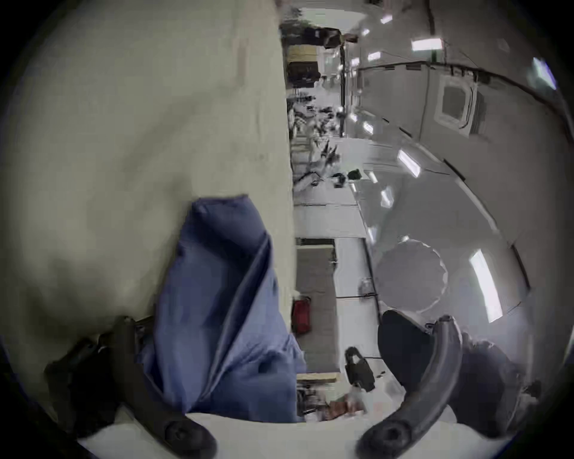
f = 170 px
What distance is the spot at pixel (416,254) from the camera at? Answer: ~1647 millimeters
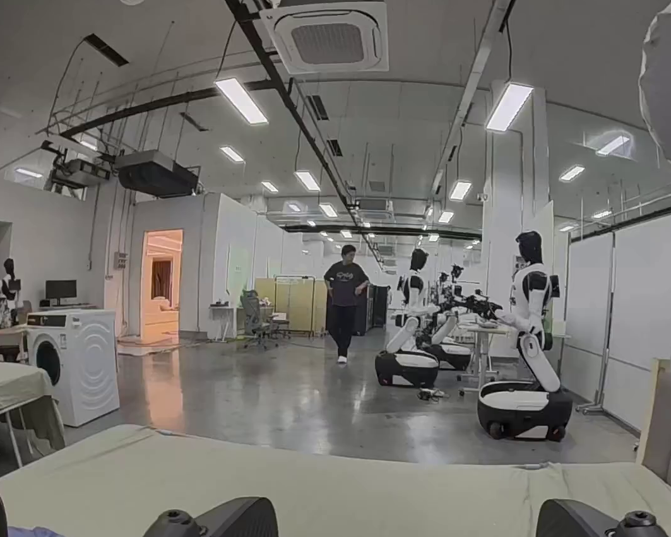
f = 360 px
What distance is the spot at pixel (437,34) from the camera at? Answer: ~4663 millimeters
